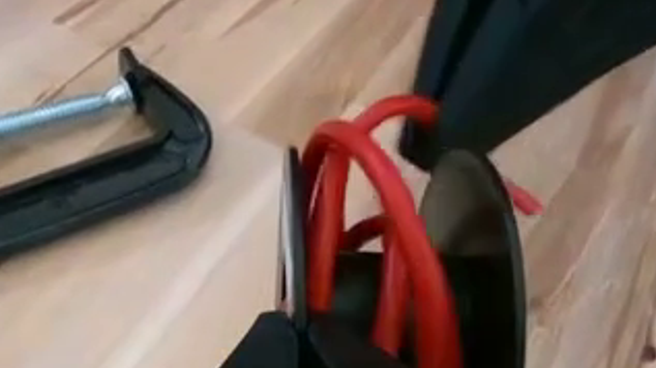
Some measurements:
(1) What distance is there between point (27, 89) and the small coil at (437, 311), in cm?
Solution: Roughly 29 centimetres.
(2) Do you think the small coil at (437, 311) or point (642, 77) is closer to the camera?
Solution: The small coil at (437, 311).
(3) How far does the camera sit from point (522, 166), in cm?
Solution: Roughly 36 centimetres.
